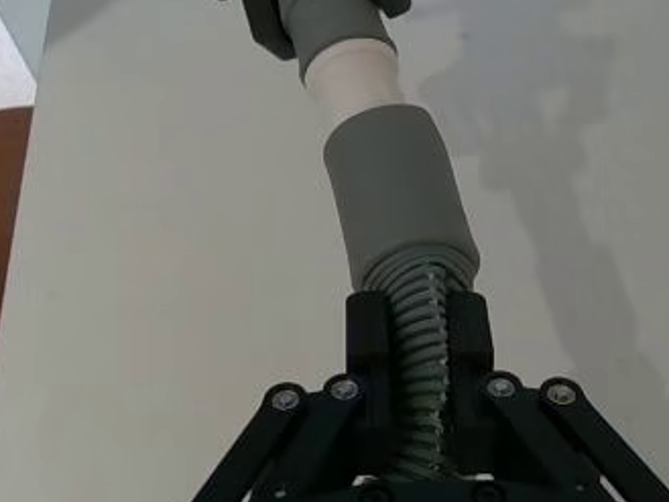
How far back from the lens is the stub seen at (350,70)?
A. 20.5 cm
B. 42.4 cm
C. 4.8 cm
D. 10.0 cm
A
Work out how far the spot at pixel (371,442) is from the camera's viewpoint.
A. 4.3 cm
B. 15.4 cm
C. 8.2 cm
B
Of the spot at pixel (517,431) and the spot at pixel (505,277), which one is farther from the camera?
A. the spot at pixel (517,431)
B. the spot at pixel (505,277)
B
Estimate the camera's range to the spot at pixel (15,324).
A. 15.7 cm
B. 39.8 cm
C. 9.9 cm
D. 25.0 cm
B
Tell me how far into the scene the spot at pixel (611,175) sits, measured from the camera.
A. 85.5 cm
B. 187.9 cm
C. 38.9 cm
C
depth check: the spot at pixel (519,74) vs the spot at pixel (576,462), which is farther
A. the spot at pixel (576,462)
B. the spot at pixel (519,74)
B
